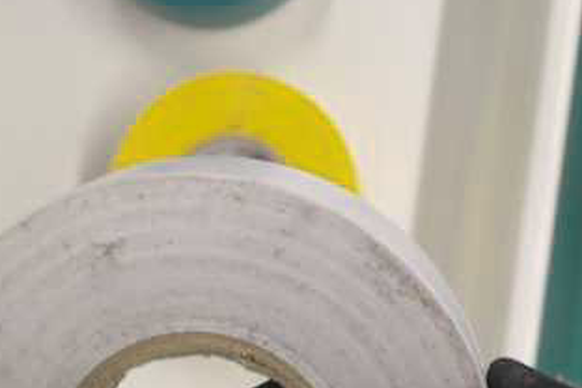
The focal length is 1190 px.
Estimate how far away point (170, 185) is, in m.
0.13
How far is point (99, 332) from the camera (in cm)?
13.8
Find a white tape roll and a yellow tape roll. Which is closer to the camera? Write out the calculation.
White tape roll: at (262, 256), depth: about 13.5 cm
Yellow tape roll: at (228, 110), depth: about 35.4 cm
Comparison: 13.5 < 35.4
Closer to the camera: white tape roll
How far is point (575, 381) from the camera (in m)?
0.37
